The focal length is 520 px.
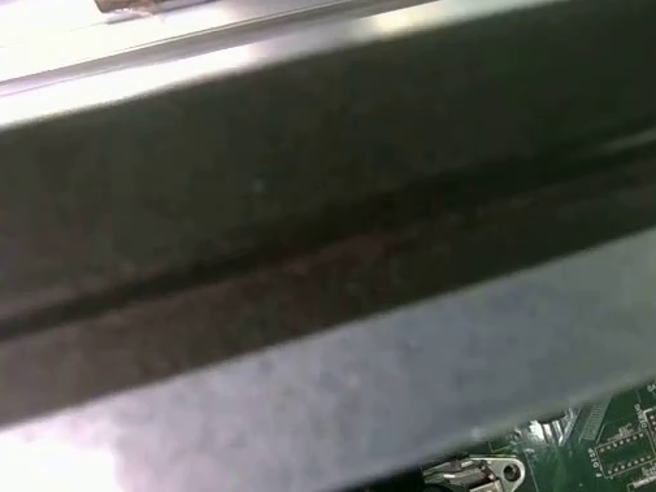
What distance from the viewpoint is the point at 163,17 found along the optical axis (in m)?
0.215

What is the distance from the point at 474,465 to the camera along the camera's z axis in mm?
161

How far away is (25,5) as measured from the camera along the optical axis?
0.704 feet

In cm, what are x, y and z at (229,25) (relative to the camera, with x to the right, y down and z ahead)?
(-4.1, -9.1, 21.7)

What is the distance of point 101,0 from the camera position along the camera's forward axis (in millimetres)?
209

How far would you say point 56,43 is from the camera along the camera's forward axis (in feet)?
0.698

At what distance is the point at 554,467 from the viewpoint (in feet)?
0.542

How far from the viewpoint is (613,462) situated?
0.166 metres

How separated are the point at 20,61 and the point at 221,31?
80 mm

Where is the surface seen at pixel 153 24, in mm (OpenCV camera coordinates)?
(-70, -90, 215)

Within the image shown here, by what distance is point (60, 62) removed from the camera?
21.2 centimetres

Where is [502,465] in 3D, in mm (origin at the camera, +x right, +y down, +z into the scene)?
(58, 73, 164)

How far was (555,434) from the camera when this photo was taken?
6.57 inches
